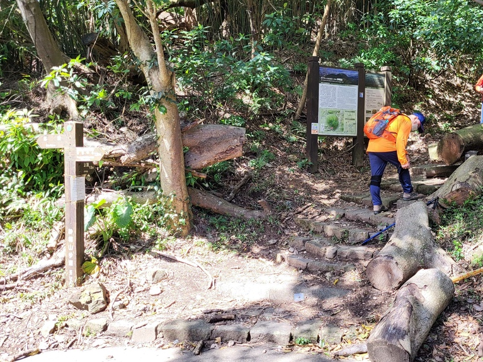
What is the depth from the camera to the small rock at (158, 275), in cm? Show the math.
Edges: (146, 276), (167, 276)
Physical size across the view ≈ 26.7 cm
Size in the image = 167 − 146 = 21 px
Focal length ≈ 430 px
Distance = focal length × physical size / size in the image = 430 × 26.7 / 21 = 546.7 cm
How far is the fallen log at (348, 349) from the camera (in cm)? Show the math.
Edges: (332, 353), (367, 347)
Physical size across the view ≈ 29.1 cm
Size in the image = √((367 − 332)² + (353 − 347)²) = 36 px
Distance = focal length × physical size / size in the image = 430 × 29.1 / 36 = 347.6 cm
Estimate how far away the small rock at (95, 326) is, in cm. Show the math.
Edges: (83, 329), (107, 325)
Physical size across the view ≈ 25.0 cm
Size in the image = √((107 − 83)² + (329 − 325)²) = 24 px
Distance = focal length × physical size / size in the image = 430 × 25.0 / 24 = 447.9 cm
